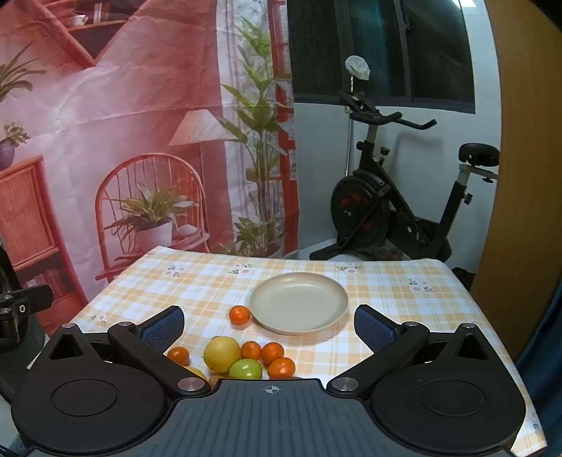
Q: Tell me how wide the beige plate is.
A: About 197 mm
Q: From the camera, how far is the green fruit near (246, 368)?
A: About 347 mm
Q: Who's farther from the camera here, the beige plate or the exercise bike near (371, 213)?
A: The exercise bike
